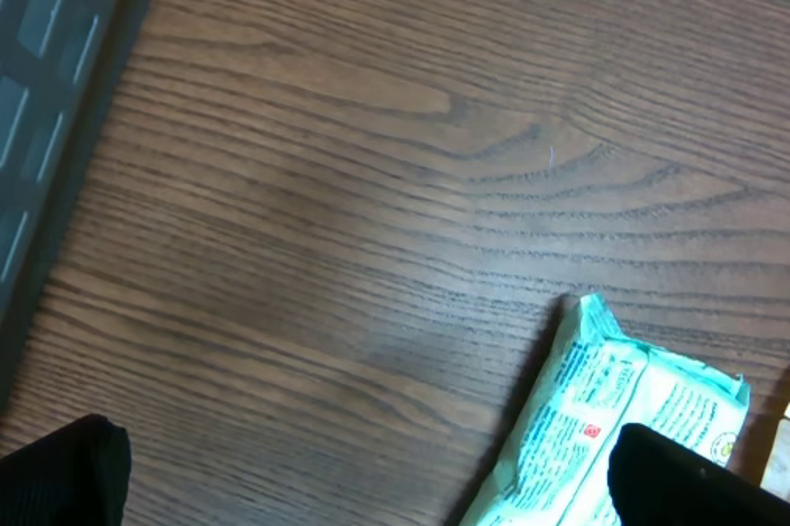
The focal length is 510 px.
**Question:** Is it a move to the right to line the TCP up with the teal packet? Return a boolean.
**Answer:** true

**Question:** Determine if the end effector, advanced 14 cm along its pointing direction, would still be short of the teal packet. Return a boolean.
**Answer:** false

